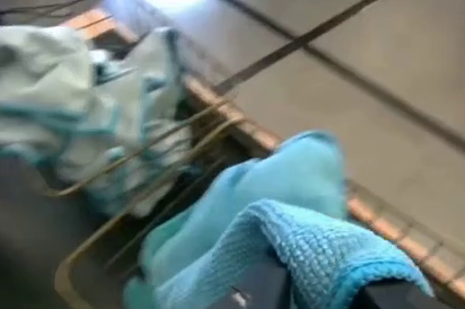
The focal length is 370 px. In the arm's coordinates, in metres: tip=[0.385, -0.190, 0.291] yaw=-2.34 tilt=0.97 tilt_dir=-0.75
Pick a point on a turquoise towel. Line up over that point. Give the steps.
Turquoise towel: at (307, 250)
Spot straight below the gripper: (318, 261)
Error right in the picture ~ -0.004 m
Error up in the picture ~ -0.006 m (as if seen from straight overhead; perspective puts the point's pixel above the landing spot)
Picture right, in the arm's axes = (cos(yaw), sin(yaw)) = (cos(-2.34), sin(-2.34)) = (-0.696, -0.718)
Picture up, in the arm's axes = (-sin(yaw), cos(yaw)) = (0.718, -0.696)
Move = error right * picture right + error up * picture up = -0.004 * (-0.696, -0.718) + (-0.006) * (0.718, -0.696) = (-0.002, 0.007) m
New position = tip + move = (0.385, -0.190) + (-0.002, 0.007) = (0.383, -0.183) m
Length of the move = sqrt((-0.002)**2 + 0.007**2) = 0.007 m
Lined up before moving (within 0.02 m)? 0.007 < 0.02, so yes
